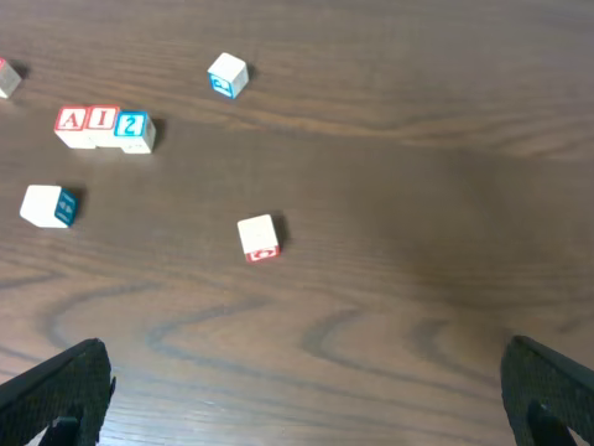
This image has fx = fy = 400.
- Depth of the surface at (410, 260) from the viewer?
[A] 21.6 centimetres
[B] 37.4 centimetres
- [B] 37.4 centimetres
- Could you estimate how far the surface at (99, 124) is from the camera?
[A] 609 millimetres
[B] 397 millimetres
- [B] 397 millimetres
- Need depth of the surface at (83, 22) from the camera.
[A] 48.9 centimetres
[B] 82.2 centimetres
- [A] 48.9 centimetres
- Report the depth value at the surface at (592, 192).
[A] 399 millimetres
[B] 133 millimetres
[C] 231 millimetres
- [A] 399 millimetres
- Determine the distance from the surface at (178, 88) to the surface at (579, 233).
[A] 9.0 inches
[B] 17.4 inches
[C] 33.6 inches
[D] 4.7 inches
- [B] 17.4 inches
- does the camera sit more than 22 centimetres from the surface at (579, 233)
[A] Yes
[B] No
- [A] Yes
